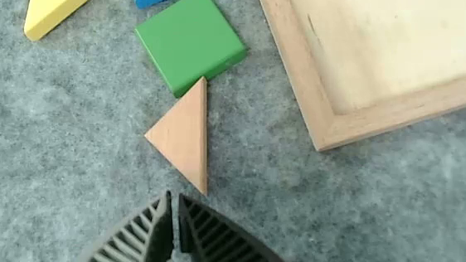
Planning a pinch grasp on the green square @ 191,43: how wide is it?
3.5 cm
